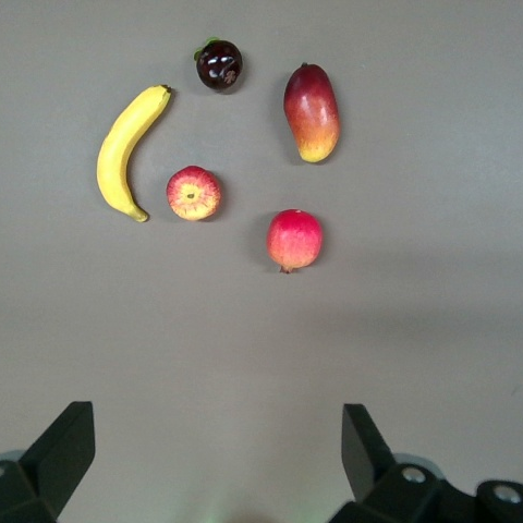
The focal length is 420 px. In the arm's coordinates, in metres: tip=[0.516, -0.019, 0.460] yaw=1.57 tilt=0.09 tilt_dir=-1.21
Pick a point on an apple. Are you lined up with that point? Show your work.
Apple: pixel (193, 190)
Spot straight below the gripper: (265, 269)
Error right in the image ≈ -0.090 m
Error up in the image ≈ 0.115 m
Image right, in the arm's axes = (cos(yaw), sin(yaw)) = (cos(1.57), sin(1.57)) = (0.001, 1.000)
Image up, in the arm's axes = (-sin(yaw), cos(yaw)) = (-1.000, 0.001)
Move = error right · image right + error up · image up = -0.090 · (0.001, 1.000) + 0.115 · (-1.000, 0.001) = (-0.115, -0.090) m
New position = tip + move = (0.516, -0.019) + (-0.115, -0.090) = (0.401, -0.109) m
Distance to move = √((-0.115)² + (-0.090)²) = 0.146 m
Lined up (within 0.02 m)? 0.146 ≥ 0.02, so no
